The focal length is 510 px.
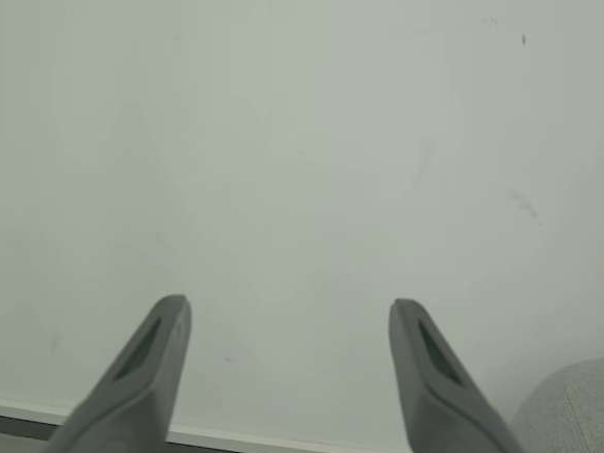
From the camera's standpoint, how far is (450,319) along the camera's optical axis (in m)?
0.601

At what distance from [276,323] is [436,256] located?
0.216 meters

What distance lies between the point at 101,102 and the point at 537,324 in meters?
0.562

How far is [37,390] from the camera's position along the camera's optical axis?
2.517 feet

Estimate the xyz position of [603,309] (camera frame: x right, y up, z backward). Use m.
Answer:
(0.333, -0.092, -0.564)

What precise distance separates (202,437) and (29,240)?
366 millimetres

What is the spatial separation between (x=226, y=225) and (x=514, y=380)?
0.394 m

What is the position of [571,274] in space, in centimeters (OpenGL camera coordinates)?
(29.3, -5.3, -55.7)

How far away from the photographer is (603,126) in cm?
50.2

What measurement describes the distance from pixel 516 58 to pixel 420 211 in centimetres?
17.8

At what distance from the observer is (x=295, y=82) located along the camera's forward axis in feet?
1.771

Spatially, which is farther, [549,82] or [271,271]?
[271,271]

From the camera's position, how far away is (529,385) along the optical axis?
613 mm

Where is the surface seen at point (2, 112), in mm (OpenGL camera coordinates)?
(-365, 138, -615)

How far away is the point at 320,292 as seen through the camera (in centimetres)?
61.8

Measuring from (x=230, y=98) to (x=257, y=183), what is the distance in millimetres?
98

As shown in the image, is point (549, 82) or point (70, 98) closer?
point (549, 82)

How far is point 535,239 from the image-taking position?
55.1 cm

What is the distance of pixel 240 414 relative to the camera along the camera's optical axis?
0.709 metres

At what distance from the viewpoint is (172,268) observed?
0.645 metres
